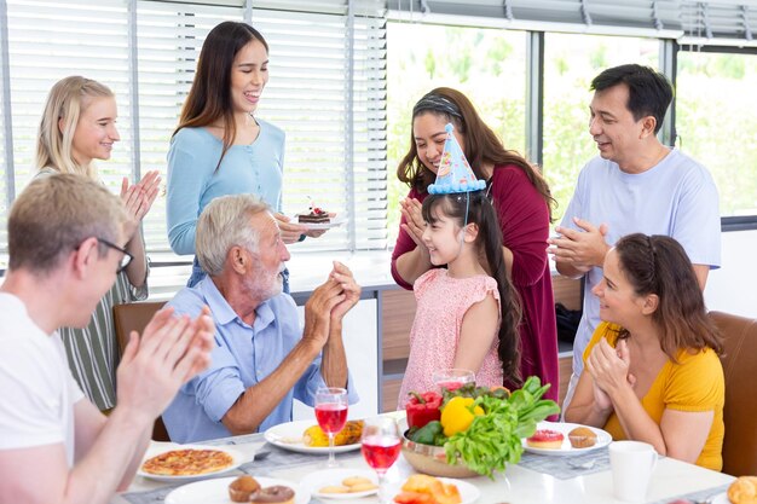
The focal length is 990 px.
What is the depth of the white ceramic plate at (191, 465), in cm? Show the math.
Endpoints: (141, 464), (245, 459)
Actual size ≈ 20.7 cm
Size in the image = √((245 − 141)² + (464 − 459)²) = 104 px
Depth = focal length × actual size ÷ size in the image = 990 × 20.7 ÷ 104 = 197.0 cm
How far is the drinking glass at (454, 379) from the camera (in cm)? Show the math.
Endpoints: (434, 383), (474, 375)
Actual size ≈ 8.4 cm
Size in the image = √((474 − 434)² + (383 − 375)²) = 41 px
Depth = focal length × actual size ÷ size in the image = 990 × 8.4 ÷ 41 = 202.8 cm
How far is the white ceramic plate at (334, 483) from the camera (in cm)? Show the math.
Endpoints: (301, 482), (377, 482)
Actual size ≈ 14.2 cm
Size in the image = 377 − 301 = 76 px
Depth = focal length × actual size ÷ size in the image = 990 × 14.2 ÷ 76 = 185.0 cm
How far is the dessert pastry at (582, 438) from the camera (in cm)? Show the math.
Endpoints: (568, 437), (596, 437)
Actual size ≈ 5.8 cm
Size in the image = 596 − 568 = 28 px
Depth = focal length × actual size ÷ size in the image = 990 × 5.8 ÷ 28 = 205.1 cm
